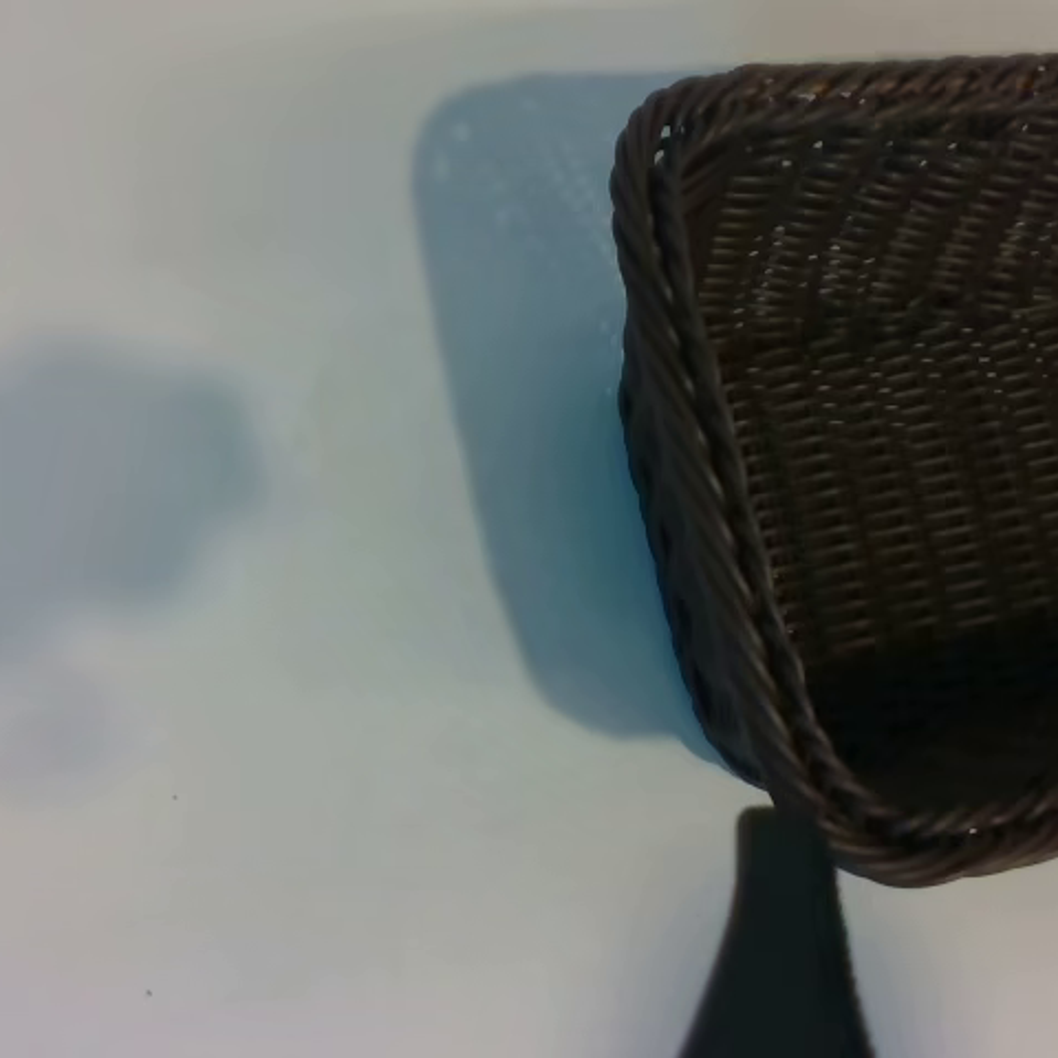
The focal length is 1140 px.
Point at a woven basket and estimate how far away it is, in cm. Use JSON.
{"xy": [962, 364], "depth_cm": 41.4}
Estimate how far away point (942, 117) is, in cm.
33.1
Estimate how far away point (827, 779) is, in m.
0.268
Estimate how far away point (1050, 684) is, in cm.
38.6
